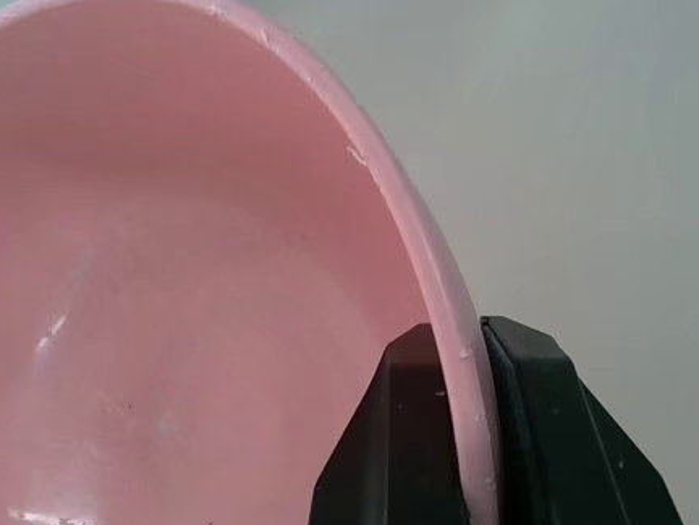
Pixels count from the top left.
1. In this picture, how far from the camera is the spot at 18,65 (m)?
0.11 m
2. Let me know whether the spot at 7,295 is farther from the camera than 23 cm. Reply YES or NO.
NO
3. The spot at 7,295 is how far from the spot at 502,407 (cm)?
13 cm
